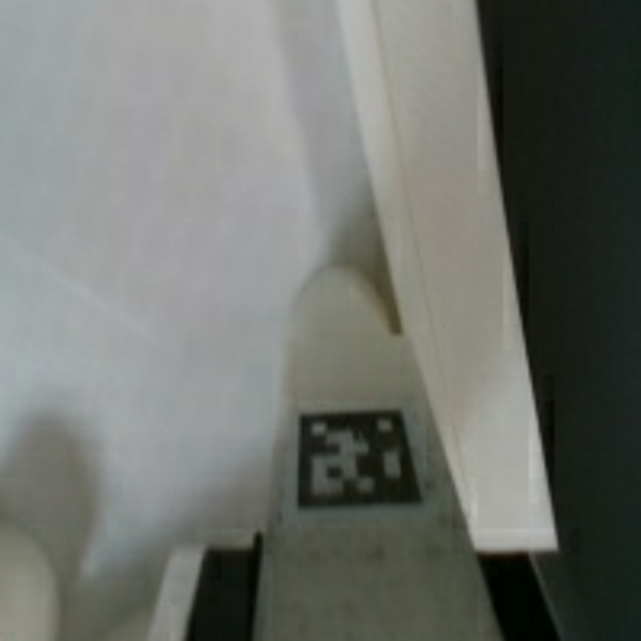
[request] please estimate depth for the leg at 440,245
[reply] 12.0 cm.
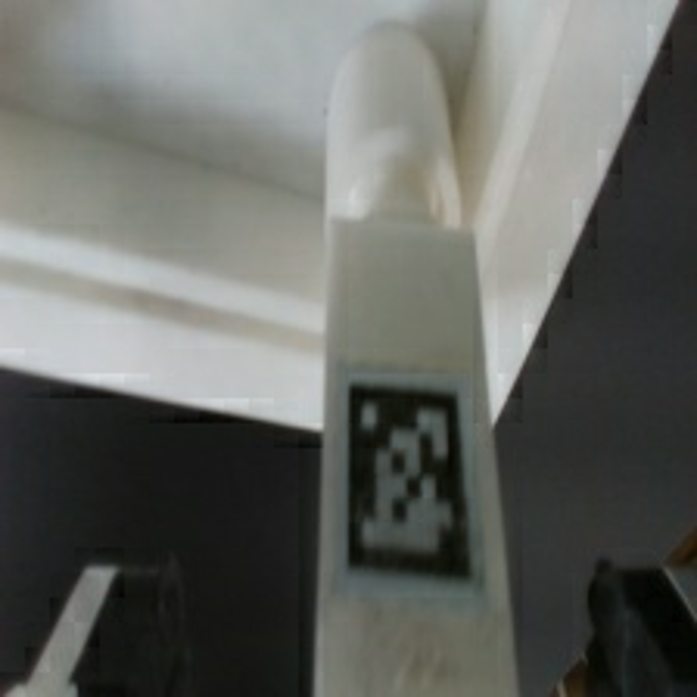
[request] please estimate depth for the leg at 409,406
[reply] 8.9 cm.
